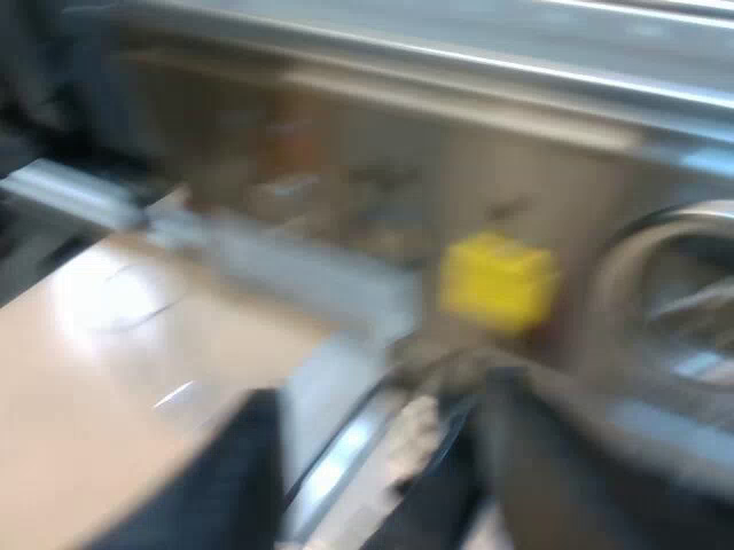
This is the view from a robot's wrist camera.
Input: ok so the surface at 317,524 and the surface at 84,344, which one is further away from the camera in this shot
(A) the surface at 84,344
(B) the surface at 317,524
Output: (A) the surface at 84,344
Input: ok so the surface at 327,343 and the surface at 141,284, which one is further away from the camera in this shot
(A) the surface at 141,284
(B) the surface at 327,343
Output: (A) the surface at 141,284
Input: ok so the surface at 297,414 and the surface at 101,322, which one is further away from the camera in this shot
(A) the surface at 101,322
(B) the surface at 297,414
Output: (A) the surface at 101,322
